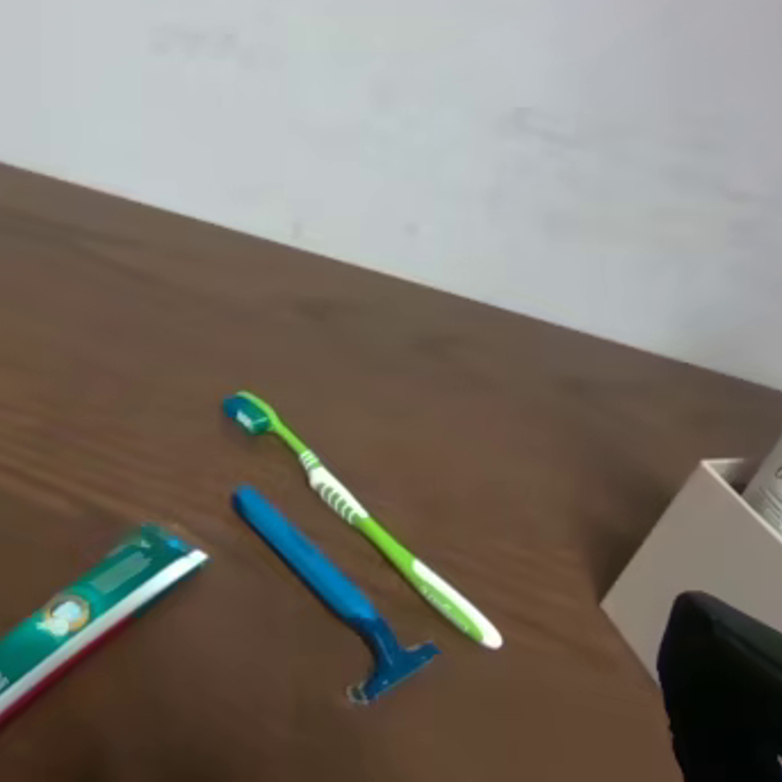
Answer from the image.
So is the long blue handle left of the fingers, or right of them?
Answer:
Right
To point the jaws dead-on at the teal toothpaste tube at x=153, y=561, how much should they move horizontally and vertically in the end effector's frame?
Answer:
Left: 5.5 cm, down: 12.5 cm
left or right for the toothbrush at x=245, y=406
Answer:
Left
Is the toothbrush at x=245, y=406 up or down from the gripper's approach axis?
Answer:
Down
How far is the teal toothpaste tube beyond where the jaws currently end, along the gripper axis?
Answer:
16.1 cm
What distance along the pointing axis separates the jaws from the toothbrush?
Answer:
28.1 cm
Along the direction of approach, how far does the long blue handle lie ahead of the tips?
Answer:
15.8 cm
